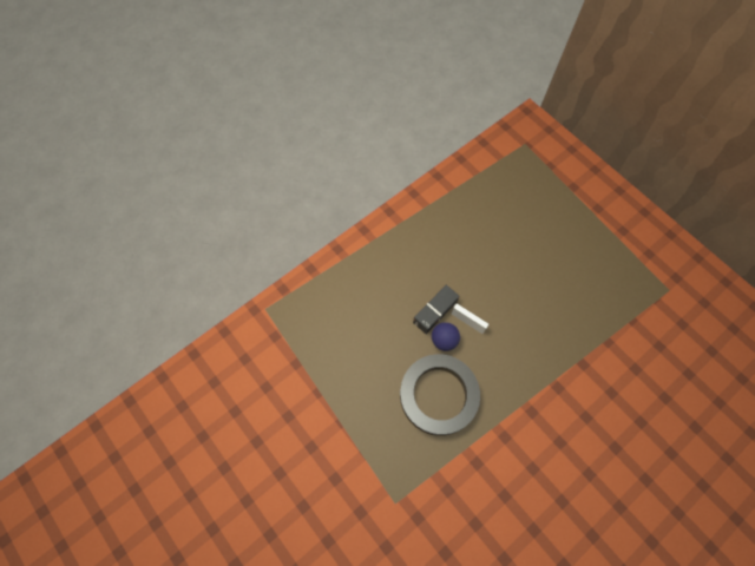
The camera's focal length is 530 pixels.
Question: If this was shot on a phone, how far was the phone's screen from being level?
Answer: ~22°

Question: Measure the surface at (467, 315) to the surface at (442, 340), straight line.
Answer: ~6cm

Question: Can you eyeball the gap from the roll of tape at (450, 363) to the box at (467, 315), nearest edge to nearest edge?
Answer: ~6cm

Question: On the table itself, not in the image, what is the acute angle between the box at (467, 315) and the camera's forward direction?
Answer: ~55°

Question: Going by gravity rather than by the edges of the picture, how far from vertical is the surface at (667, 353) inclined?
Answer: ~90°

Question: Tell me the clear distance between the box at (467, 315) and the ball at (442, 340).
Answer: ~2cm

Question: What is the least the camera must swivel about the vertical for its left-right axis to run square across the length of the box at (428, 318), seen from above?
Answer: ~44°

